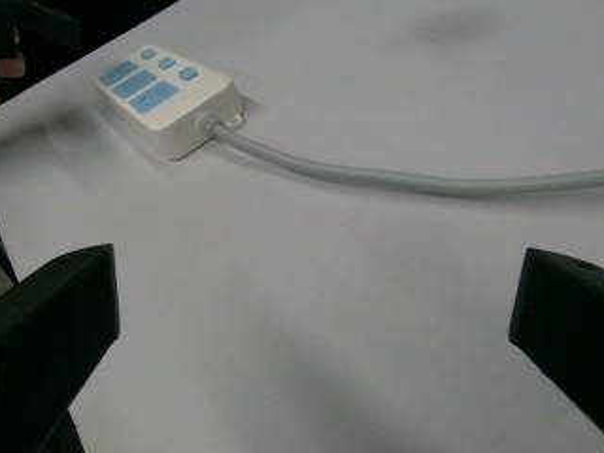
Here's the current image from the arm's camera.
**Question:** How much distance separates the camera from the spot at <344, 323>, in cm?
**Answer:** 17.5 cm

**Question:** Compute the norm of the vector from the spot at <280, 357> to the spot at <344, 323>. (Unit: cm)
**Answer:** 3.1 cm

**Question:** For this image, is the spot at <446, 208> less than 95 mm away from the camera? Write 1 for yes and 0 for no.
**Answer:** 0

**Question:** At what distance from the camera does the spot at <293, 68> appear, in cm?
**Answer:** 32.4 cm

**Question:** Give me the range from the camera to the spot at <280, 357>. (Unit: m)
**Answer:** 0.173 m

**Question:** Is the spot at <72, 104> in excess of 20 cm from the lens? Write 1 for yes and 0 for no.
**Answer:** 1

